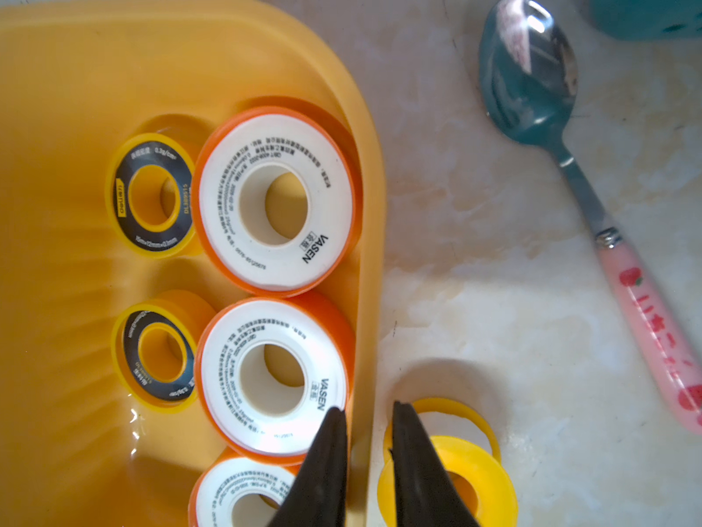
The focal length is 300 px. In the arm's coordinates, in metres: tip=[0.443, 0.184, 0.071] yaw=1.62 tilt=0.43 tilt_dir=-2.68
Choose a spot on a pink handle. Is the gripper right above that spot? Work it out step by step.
Pink handle: pixel (656, 332)
Where the gripper would land: (371, 423)
Offset right in the image ≈ 0.107 m
Offset up in the image ≈ 0.022 m
Image right, in the arm's axes = (cos(yaw), sin(yaw)) = (cos(1.62), sin(1.62)) = (-0.049, 0.999)
Image up, in the arm's axes = (-sin(yaw), cos(yaw)) = (-0.999, -0.049)
Move = offset right × image right + offset up × image up = 0.107 × (-0.049, 0.999) + 0.022 × (-0.999, -0.049) = (-0.027, 0.106) m
New position = tip + move = (0.443, 0.184) + (-0.027, 0.106) = (0.416, 0.290) m
Length of the move = √((-0.027)² + 0.106²) = 0.109 m
Lined up (within 0.02 m)? 0.109 ≥ 0.02, so no
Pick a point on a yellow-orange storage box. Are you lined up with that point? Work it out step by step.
Yellow-orange storage box: pixel (26, 228)
Where the gripper would land: (371, 423)
Offset right in the image ≈ -0.163 m
Offset up in the image ≈ 0.058 m
Image right, in the arm's axes = (cos(yaw), sin(yaw)) = (cos(1.62), sin(1.62)) = (-0.049, 0.999)
Image up, in the arm's axes = (-sin(yaw), cos(yaw)) = (-0.999, -0.049)
Move = offset right × image right + offset up × image up = -0.163 × (-0.049, 0.999) + 0.058 × (-0.999, -0.049) = (-0.050, -0.166) m
New position = tip + move = (0.443, 0.184) + (-0.050, -0.166) = (0.393, 0.018) m
Length of the move = √((-0.050)² + (-0.166)²) = 0.173 m
Lined up (within 0.02 m)? 0.173 ≥ 0.02, so no
